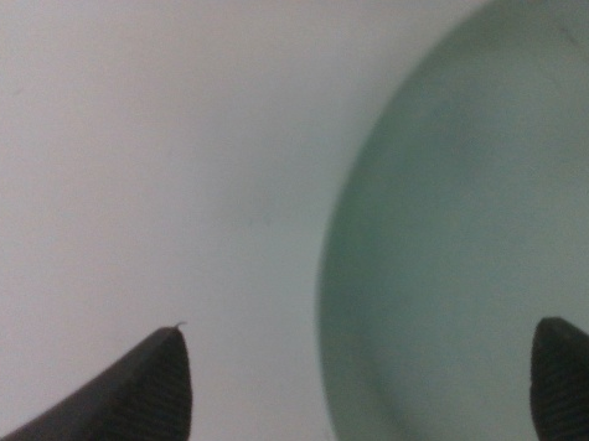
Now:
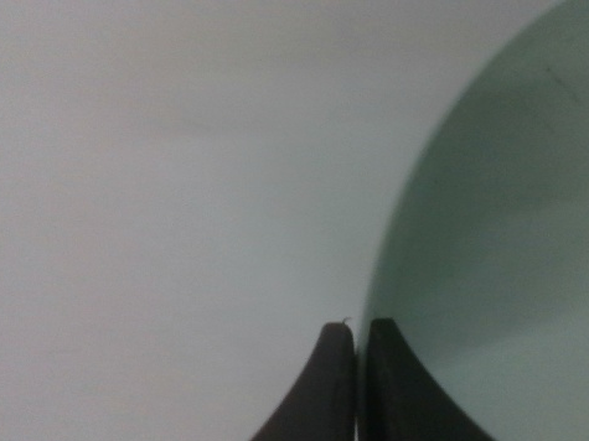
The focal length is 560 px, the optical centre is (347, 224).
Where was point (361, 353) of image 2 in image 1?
on the gripper
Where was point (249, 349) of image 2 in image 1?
out of view
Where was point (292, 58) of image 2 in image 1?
out of view
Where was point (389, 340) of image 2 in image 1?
on the gripper
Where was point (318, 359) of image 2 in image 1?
on the gripper
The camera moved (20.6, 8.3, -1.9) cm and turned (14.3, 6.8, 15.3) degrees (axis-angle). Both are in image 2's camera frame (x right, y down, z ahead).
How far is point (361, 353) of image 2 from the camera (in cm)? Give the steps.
Same point in image 1: it moves with the camera, so can't triangulate
Estimated depth ≈ 11.9 cm
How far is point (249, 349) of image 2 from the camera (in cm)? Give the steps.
Same point in image 1: out of view, so can't triangulate
Estimated depth ≈ 20.7 cm
